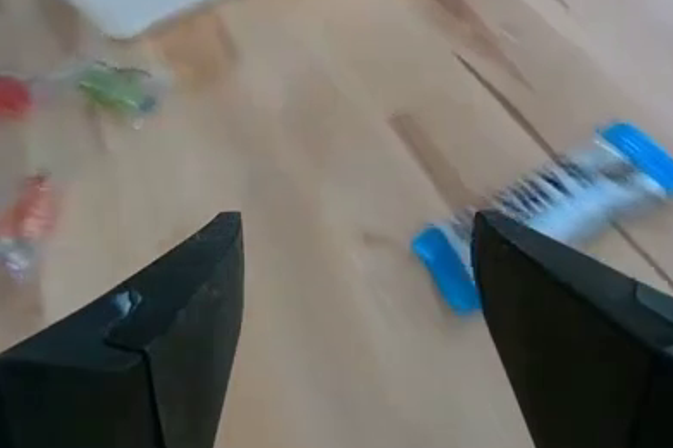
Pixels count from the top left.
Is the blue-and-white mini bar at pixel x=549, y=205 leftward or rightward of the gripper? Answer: right
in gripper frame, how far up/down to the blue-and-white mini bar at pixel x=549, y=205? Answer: down: 3.3 cm
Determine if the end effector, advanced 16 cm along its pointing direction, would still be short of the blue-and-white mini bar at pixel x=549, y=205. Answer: nope
